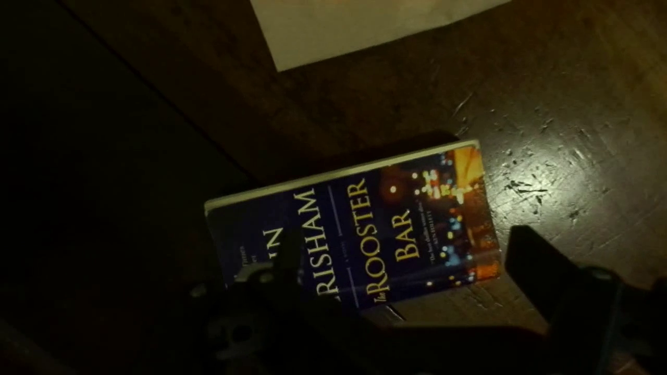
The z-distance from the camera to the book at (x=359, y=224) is 26.1 cm.
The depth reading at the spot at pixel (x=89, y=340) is 29.8 cm.
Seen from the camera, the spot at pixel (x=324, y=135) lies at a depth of 28.0 cm.
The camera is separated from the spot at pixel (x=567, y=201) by 29.4 cm.
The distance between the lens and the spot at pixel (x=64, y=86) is 26.6 cm.
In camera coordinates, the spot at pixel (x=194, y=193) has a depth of 28.3 cm.
